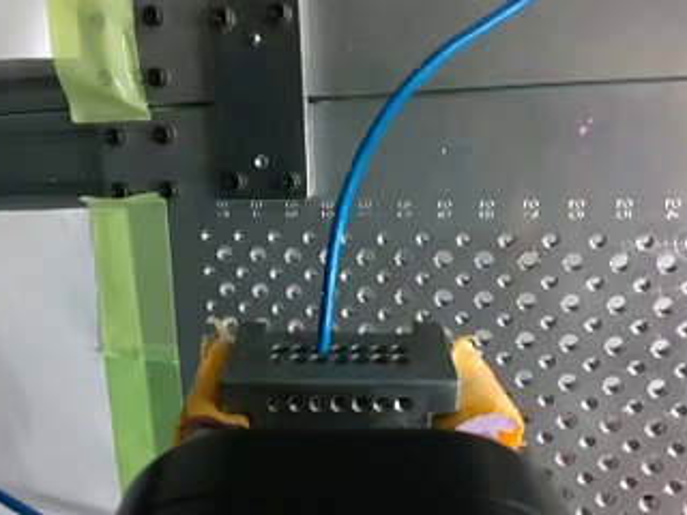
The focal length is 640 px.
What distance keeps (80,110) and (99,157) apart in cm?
2.7

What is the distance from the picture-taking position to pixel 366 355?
4.88 inches

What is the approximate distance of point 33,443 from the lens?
0.422 metres

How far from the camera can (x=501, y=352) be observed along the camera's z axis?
0.325m

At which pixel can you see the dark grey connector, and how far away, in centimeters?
(340,363), 12.0 centimeters

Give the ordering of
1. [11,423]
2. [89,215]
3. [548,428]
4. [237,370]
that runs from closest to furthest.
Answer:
1. [237,370]
2. [548,428]
3. [89,215]
4. [11,423]

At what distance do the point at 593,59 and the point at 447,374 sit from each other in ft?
0.727

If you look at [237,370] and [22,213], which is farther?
[22,213]

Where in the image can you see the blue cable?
[376,138]

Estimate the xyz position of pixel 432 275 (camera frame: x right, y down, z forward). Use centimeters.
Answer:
(4.5, 0.9, 32.6)

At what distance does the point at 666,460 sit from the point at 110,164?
1.072ft

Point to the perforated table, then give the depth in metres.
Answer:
(602, 322), 0.309 metres

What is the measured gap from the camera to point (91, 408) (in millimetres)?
402

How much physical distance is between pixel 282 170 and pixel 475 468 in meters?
0.264

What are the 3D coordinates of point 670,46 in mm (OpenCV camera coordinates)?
(138, -89, 280)

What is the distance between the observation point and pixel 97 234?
0.375 m

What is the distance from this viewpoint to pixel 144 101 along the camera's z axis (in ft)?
1.147

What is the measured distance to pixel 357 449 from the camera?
86 mm

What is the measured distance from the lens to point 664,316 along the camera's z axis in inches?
11.86

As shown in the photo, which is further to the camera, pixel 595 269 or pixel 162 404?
pixel 162 404
